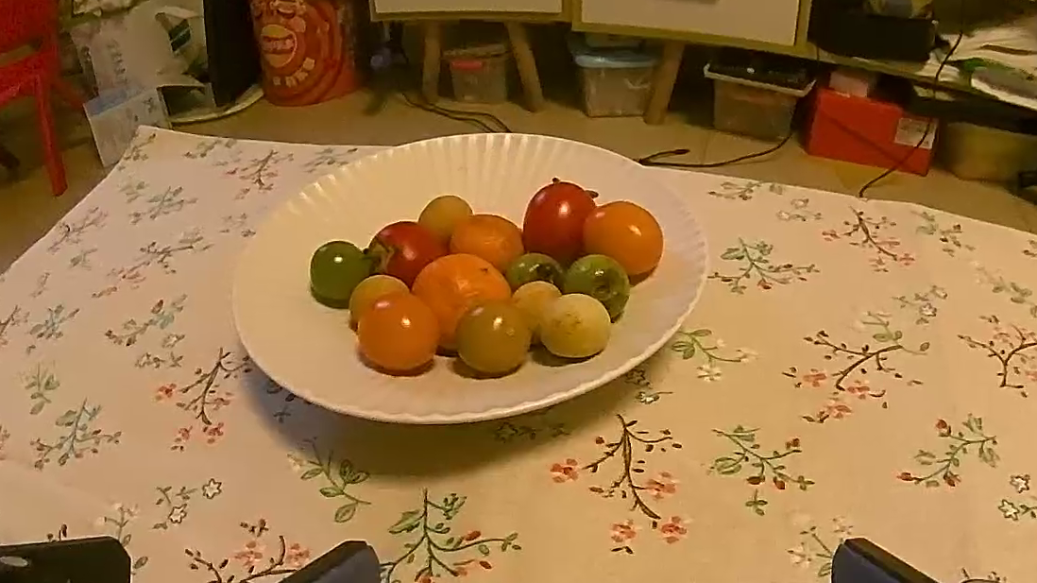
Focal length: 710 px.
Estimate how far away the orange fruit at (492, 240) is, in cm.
33.5
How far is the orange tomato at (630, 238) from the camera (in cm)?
31.6
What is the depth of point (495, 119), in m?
1.228
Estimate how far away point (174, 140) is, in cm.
46.6
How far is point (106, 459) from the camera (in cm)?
26.1
